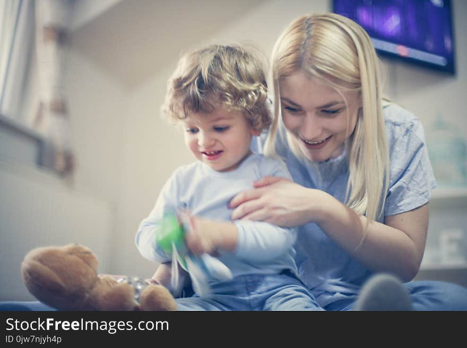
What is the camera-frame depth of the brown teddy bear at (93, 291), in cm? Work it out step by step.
Edges: (25, 287), (165, 288)
True size across the view ≈ 17.6 cm
Apparent size = sqrt((165 - 25)^2 + (288 - 287)^2) = 140 px
Focal length ≈ 420 px
Distance from the camera = focal length * true size / apparent size = 420 * 17.6 / 140 = 52.8 cm
